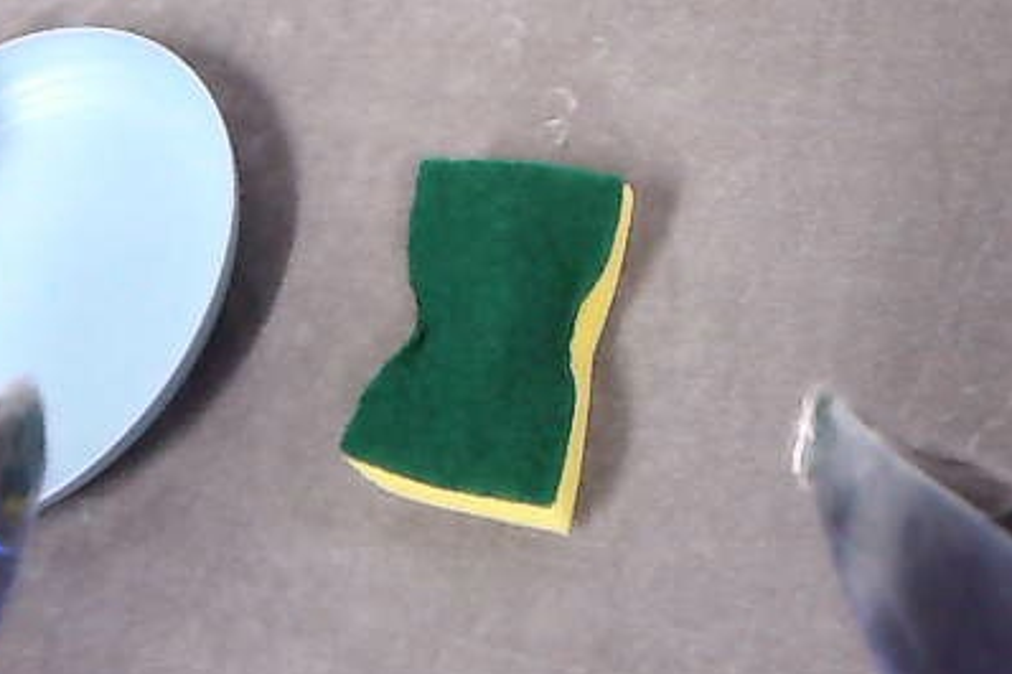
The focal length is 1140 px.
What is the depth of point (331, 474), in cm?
36.3
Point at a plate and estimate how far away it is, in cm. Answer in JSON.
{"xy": [1, 253], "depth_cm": 44.7}
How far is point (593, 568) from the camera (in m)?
0.32
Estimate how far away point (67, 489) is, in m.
0.37
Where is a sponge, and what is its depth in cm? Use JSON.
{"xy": [492, 339], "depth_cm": 32.6}
